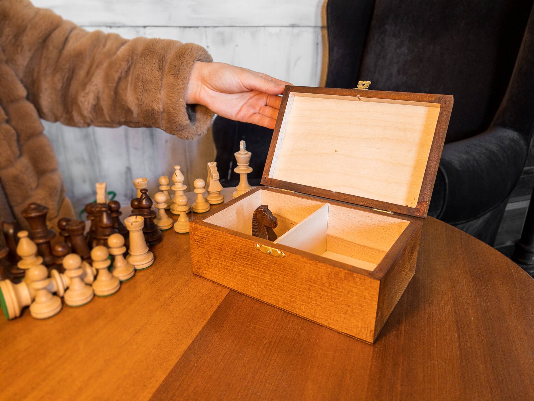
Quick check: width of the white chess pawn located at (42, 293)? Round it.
2 centimeters
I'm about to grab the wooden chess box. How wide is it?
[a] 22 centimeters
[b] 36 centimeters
a
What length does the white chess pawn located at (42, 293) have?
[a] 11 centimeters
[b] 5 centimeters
b
